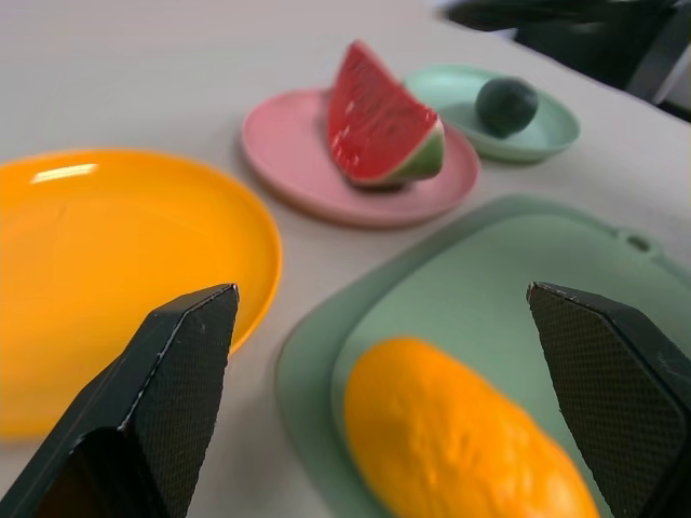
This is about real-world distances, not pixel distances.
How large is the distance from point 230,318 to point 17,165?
24.4 cm

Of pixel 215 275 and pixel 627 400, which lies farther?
pixel 215 275

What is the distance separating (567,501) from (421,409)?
5.2 centimetres

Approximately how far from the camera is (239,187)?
280mm

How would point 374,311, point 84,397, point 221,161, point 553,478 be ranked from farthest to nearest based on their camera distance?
point 221,161
point 374,311
point 553,478
point 84,397

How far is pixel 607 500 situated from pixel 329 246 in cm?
21.8

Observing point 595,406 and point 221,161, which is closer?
point 595,406

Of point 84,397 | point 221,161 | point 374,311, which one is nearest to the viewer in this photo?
point 84,397

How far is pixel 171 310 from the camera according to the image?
76 mm

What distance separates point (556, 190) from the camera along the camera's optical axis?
0.38m

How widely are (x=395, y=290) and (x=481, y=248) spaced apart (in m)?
0.08

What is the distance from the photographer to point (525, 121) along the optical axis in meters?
0.42

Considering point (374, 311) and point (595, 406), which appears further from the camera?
point (374, 311)

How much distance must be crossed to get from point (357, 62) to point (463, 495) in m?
0.33

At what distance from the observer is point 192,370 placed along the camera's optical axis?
0.243ft

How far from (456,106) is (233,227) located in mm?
315

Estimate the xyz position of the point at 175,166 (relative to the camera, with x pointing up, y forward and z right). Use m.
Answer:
(0.064, 0.288, -0.116)

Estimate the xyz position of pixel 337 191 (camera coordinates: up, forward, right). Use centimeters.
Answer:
(5.1, 31.6, -0.6)

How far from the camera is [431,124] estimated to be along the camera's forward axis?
11.10 inches

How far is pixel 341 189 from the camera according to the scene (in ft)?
1.05

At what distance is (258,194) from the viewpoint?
0.30 meters

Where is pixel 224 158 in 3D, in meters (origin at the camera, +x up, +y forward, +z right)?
(0.079, 0.325, -0.093)

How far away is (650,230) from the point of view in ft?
1.17
